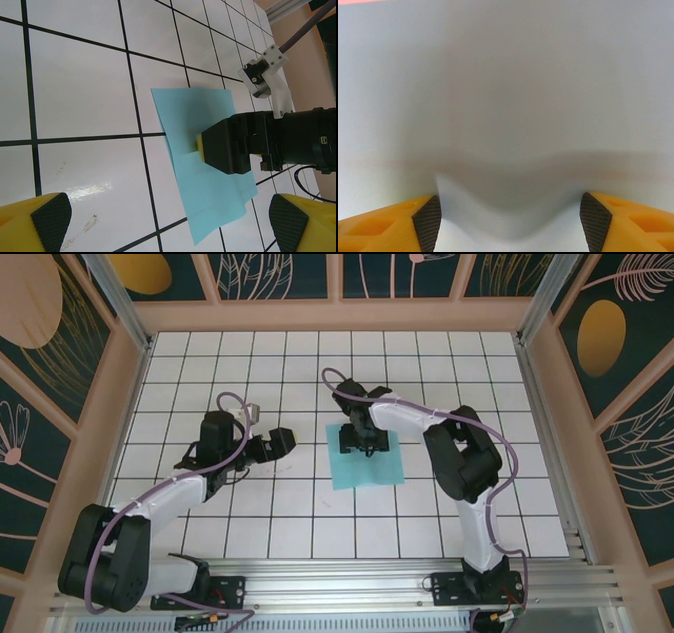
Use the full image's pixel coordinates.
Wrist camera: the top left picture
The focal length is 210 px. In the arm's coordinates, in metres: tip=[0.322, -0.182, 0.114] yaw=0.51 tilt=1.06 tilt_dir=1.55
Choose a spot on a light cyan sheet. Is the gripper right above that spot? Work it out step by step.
Light cyan sheet: pixel (191, 112)
Where the gripper would land: (81, 205)
Gap right in the picture ≈ 0.133 m
Gap up in the picture ≈ 0.125 m
Picture right, in the arm's axes = (cos(yaw), sin(yaw)) = (cos(0.51), sin(0.51)) = (0.873, 0.488)
Picture up, in the arm's axes = (-sin(yaw), cos(yaw)) = (-0.488, 0.873)
Move = gap right × picture right + gap up × picture up = 0.133 × (0.873, 0.488) + 0.125 × (-0.488, 0.873) = (0.055, 0.174) m
New position = tip + move = (0.322, -0.182) + (0.055, 0.174) = (0.377, -0.008) m
Length of the move = √(0.055² + 0.174²) = 0.182 m
Lined up (within 0.02 m)? 0.182 ≥ 0.02, so no
